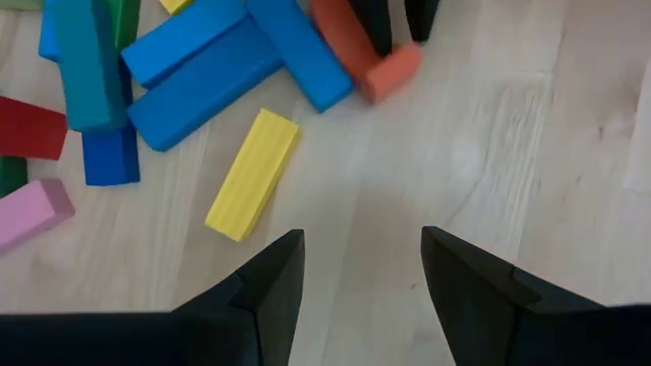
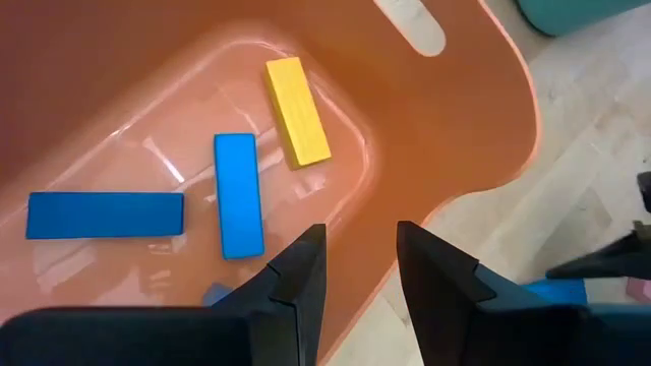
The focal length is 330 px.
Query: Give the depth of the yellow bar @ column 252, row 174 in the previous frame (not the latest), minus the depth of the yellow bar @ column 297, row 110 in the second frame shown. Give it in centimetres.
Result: -4 cm.
